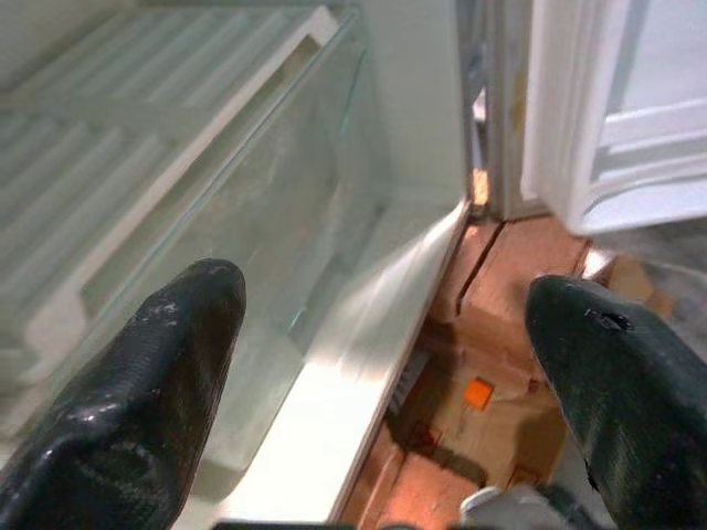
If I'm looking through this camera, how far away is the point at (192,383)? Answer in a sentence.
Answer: The point at (192,383) sits 71 millimeters from the camera.
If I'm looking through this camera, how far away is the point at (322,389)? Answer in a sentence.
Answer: The point at (322,389) sits 398 millimeters from the camera.
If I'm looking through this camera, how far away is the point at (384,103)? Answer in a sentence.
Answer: The point at (384,103) sits 427 millimeters from the camera.
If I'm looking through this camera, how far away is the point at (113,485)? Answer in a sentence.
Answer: The point at (113,485) sits 56 millimeters from the camera.
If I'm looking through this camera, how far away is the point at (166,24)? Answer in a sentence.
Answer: The point at (166,24) sits 341 millimeters from the camera.
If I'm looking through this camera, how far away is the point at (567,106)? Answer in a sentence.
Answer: The point at (567,106) sits 327 millimeters from the camera.
